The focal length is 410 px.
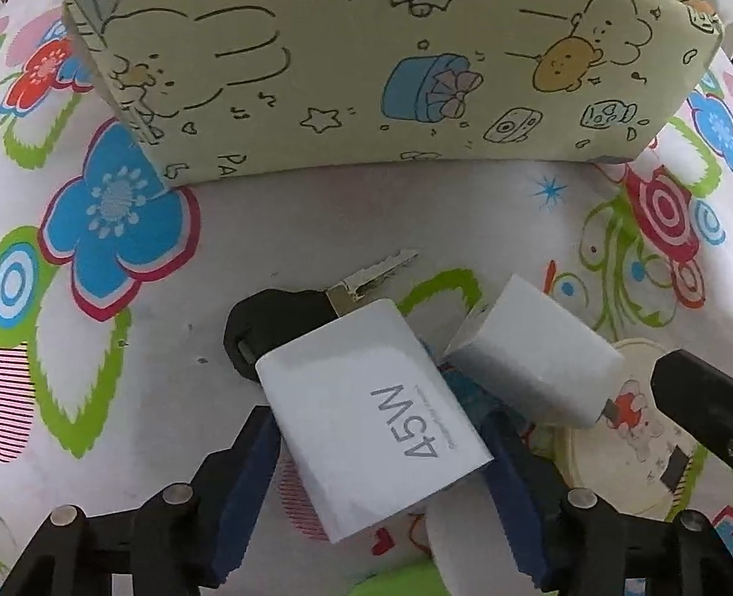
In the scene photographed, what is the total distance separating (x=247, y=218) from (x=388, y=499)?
11.0 centimetres

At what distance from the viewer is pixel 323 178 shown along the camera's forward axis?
0.507 ft

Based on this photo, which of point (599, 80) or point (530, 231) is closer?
point (599, 80)

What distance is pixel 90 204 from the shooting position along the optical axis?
0.147 metres

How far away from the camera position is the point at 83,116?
0.519 ft

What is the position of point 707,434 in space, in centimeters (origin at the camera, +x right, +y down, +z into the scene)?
(8.2, 3.2, 6.9)

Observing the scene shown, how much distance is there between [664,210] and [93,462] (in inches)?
11.13

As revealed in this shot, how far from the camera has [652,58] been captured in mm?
89

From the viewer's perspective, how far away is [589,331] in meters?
0.107

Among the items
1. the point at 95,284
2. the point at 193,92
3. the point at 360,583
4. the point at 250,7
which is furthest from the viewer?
the point at 95,284

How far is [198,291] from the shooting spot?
14.1 centimetres

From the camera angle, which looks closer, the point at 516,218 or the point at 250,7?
the point at 250,7

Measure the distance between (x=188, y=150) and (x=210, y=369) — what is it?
7.6cm

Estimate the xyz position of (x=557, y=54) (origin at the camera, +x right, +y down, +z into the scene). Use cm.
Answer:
(5.4, -7.1, 9.3)

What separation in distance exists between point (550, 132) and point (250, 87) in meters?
0.105

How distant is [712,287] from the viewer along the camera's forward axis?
0.157m

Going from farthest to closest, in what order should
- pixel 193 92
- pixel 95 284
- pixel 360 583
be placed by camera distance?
pixel 95 284 > pixel 360 583 > pixel 193 92

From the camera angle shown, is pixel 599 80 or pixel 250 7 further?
pixel 599 80

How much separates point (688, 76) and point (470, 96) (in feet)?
0.273

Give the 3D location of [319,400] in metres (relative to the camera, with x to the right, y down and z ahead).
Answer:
(-0.012, 0.026, 0.102)

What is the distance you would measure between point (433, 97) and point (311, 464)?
11.0cm

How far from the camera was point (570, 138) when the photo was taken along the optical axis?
0.445 feet

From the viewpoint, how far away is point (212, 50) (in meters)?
0.084
